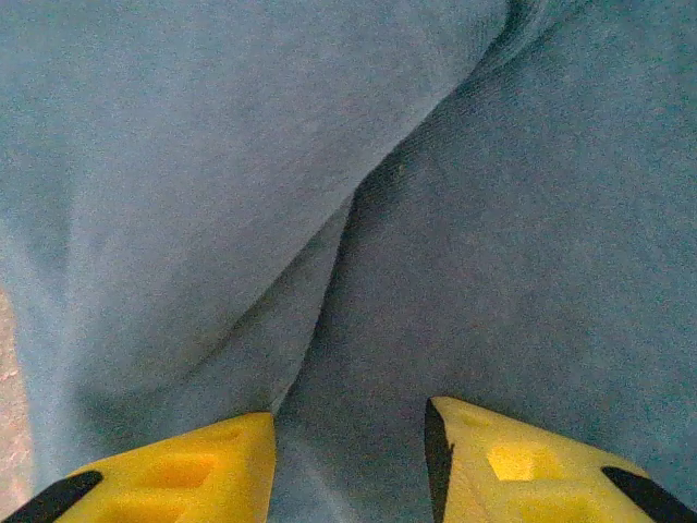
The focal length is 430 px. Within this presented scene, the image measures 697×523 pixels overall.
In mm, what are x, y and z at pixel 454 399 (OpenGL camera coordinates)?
(23, -29, -90)

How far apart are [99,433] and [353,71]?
9.3 cm

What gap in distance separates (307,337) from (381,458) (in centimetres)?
3.6

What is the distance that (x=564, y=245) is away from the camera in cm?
7.6

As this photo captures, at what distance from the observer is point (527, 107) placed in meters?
0.07

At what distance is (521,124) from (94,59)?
10.0 centimetres

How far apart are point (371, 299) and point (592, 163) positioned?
49 mm

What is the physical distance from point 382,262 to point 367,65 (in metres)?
0.04

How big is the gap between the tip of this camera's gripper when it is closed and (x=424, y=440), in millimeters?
18

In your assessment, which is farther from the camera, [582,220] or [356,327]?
[356,327]

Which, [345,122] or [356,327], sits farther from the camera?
[356,327]

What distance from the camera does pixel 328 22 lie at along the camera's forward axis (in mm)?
70

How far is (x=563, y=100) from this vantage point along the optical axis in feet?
0.23

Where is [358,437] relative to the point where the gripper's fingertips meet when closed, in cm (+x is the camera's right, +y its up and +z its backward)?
(0.3, -0.8, -1.0)

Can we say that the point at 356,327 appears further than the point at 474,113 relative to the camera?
Yes

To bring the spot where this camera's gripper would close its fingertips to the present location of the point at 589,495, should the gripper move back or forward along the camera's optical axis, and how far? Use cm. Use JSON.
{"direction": "back", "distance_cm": 3.6}

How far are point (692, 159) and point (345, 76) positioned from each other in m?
0.06

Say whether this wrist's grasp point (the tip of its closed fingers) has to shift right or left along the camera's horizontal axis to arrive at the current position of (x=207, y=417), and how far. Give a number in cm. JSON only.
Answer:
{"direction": "left", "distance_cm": 3.1}

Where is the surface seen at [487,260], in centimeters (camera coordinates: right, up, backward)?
(2.8, 0.0, -8.2)

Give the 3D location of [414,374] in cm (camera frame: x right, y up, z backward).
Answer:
(1.6, -2.5, -9.4)

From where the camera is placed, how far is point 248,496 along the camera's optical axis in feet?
0.24

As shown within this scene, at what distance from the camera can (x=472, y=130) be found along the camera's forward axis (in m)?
0.08

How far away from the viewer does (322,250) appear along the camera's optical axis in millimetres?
87

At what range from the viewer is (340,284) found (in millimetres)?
95

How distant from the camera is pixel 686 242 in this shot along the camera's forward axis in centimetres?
6.9
